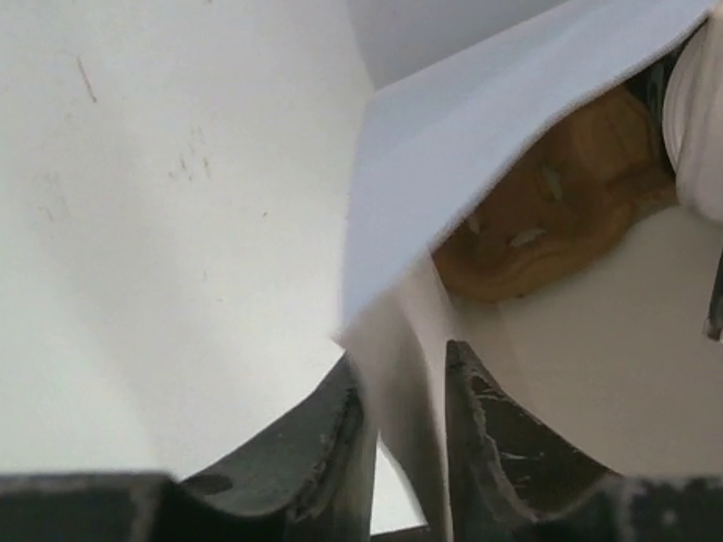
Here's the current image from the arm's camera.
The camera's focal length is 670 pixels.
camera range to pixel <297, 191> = 38.7 cm.
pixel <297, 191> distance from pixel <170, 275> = 9.4 cm.
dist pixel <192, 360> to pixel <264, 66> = 18.1 cm.
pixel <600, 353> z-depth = 37.6 cm.
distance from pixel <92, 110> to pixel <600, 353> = 32.2 cm.
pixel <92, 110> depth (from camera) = 39.5 cm.
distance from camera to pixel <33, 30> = 38.9 cm.
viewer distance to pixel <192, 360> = 42.3 cm.
